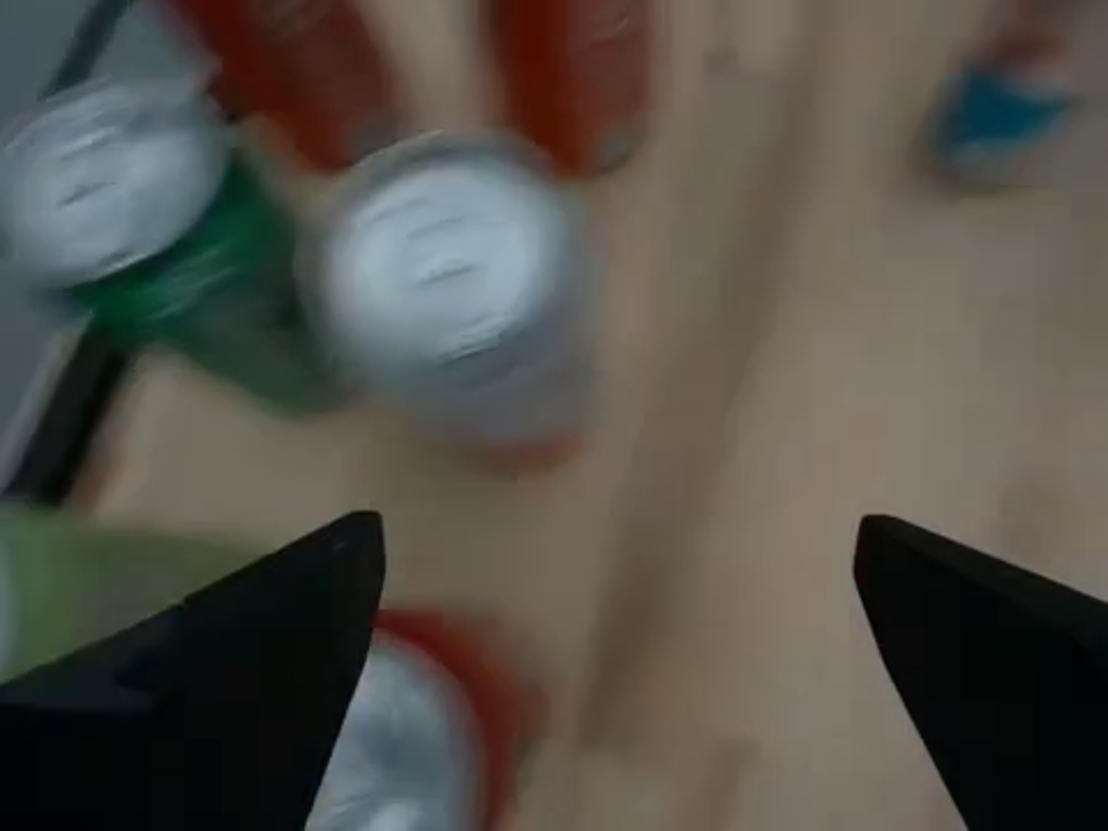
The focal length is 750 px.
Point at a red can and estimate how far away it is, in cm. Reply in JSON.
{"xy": [571, 45], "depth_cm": 20.9}
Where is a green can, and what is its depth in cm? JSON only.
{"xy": [141, 222], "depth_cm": 16.7}
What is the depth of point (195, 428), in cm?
28.4
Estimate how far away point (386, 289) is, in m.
0.16
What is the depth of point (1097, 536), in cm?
29.0
